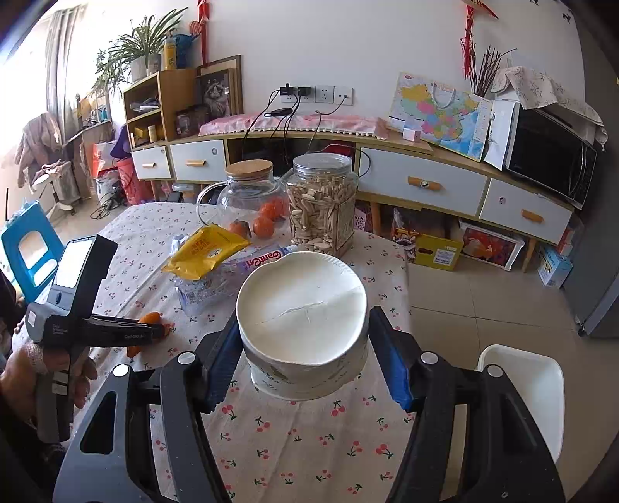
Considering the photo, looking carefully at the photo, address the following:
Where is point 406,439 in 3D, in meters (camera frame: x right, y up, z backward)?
(0.096, -0.186, -0.167)

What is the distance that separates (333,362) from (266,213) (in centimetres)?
34.6

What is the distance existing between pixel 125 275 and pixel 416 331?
0.728m

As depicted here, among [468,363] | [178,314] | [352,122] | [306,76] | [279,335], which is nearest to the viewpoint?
[279,335]

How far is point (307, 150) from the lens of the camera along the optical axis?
0.917 metres

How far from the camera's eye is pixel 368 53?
28.76 inches

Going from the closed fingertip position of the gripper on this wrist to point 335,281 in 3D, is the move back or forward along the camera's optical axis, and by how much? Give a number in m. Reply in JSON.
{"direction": "back", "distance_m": 0.023}

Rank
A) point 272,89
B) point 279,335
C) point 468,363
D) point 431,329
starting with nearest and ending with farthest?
point 279,335 → point 468,363 → point 431,329 → point 272,89

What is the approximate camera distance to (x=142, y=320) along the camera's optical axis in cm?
24.9

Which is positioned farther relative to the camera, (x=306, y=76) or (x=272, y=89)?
(x=272, y=89)

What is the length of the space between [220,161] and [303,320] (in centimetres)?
102.7

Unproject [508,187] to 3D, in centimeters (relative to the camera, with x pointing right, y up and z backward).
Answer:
(71.3, 23.4, -61.0)

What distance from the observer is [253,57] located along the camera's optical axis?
0.868 metres

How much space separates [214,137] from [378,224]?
31.14 inches

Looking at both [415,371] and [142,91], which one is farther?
[142,91]

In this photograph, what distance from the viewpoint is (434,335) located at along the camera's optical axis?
0.600 meters

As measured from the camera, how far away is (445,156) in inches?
27.21

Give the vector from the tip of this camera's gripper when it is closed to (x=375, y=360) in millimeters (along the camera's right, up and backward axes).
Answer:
(74, -85, -115)

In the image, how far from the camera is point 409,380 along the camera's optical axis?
0.064 m

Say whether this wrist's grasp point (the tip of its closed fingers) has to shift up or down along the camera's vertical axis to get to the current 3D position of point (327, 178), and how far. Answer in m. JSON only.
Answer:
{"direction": "up", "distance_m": 0.135}

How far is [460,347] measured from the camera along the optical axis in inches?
21.95

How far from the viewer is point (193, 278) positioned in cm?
24.4

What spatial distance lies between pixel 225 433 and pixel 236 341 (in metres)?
0.168

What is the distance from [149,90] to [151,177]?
56.3 cm

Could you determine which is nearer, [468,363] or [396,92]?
[468,363]

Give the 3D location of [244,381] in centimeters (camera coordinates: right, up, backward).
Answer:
(-6.9, -13.8, -22.1)

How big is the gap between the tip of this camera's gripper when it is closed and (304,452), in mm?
150
